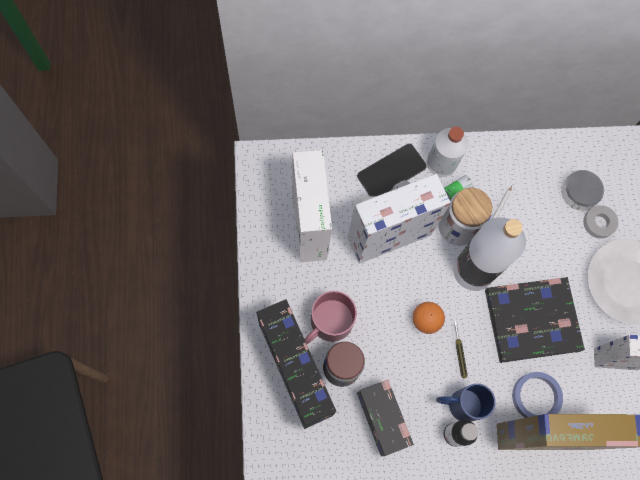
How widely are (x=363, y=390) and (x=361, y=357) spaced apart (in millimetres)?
79

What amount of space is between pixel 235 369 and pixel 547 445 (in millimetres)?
1372

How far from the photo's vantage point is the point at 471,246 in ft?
4.804

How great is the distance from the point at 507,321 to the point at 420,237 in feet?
0.817

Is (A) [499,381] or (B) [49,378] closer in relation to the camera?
(A) [499,381]

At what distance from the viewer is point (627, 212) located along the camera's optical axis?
1.682m

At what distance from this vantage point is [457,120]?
82.31 inches

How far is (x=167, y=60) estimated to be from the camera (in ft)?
9.018

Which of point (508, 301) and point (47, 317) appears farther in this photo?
point (47, 317)

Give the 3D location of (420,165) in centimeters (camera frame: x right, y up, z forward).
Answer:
(22.1, 16.4, 168.7)

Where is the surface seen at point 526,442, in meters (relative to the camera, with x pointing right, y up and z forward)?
(0.362, -0.355, 1.345)

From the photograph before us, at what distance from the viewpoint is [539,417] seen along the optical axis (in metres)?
1.275

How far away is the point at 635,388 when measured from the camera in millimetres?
1574

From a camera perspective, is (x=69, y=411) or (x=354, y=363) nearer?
(x=354, y=363)

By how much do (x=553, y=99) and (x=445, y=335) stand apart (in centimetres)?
77.9

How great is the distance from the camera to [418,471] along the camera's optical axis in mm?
1514

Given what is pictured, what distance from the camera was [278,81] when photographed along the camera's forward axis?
1.820 m

